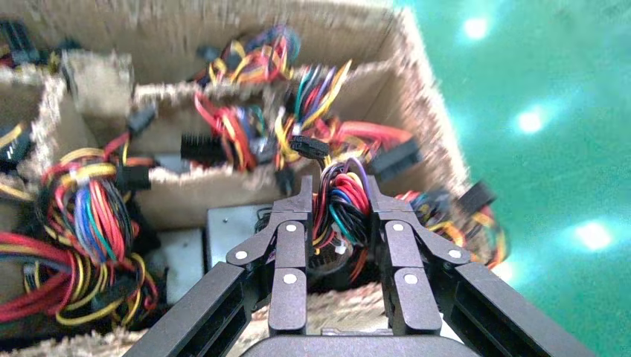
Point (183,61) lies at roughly 0.329 m from the camera.
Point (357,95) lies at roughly 0.361 m from the camera.
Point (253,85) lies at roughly 0.269 m from the camera.
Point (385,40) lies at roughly 0.367 m from the camera.
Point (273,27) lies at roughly 0.322 m from the camera.
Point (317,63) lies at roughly 0.375 m from the camera.
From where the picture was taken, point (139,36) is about 0.296 m away.
